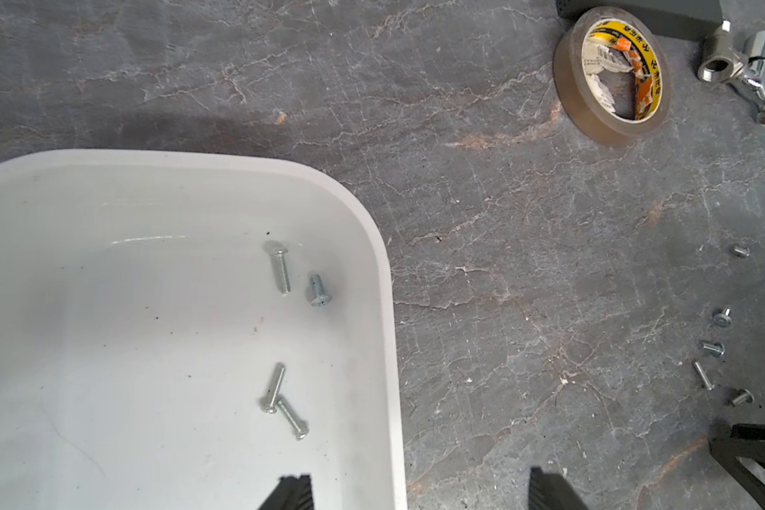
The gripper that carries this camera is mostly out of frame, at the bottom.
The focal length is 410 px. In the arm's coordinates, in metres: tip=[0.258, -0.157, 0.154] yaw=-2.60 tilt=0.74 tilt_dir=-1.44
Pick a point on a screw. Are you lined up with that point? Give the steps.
Screw: pixel (280, 401)
Spot straight below the gripper: (327, 421)
Error right in the picture ≈ -0.025 m
Error up in the picture ≈ 0.011 m
Picture right, in the arm's axes = (cos(yaw), sin(yaw)) = (cos(-2.60), sin(-2.60)) = (-0.857, -0.516)
Picture up, in the arm's axes = (-sin(yaw), cos(yaw)) = (0.516, -0.857)
Move = error right × picture right + error up × picture up = -0.025 × (-0.857, -0.516) + 0.011 × (0.516, -0.857) = (0.027, 0.003) m
Target = tip + move = (0.258, -0.157) + (0.027, 0.003) = (0.285, -0.154) m
Length of the move = √(0.027² + 0.003²) = 0.027 m
Lined up (within 0.02 m)? 0.027 ≥ 0.02, so no
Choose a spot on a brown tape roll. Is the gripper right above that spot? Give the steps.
Brown tape roll: pixel (607, 27)
Spot straight below the gripper: (327, 421)
Error right in the picture ≈ 0.204 m
Error up in the picture ≈ 0.267 m
Picture right, in the arm's axes = (cos(yaw), sin(yaw)) = (cos(-2.60), sin(-2.60)) = (-0.857, -0.516)
Picture up, in the arm's axes = (-sin(yaw), cos(yaw)) = (0.516, -0.857)
Move = error right × picture right + error up × picture up = 0.204 × (-0.857, -0.516) + 0.267 × (0.516, -0.857) = (-0.037, -0.334) m
Target = tip + move = (0.258, -0.157) + (-0.037, -0.334) = (0.221, -0.491) m
Length of the move = √((-0.037)² + (-0.334)²) = 0.336 m
Lined up (within 0.02 m)? 0.336 ≥ 0.02, so no
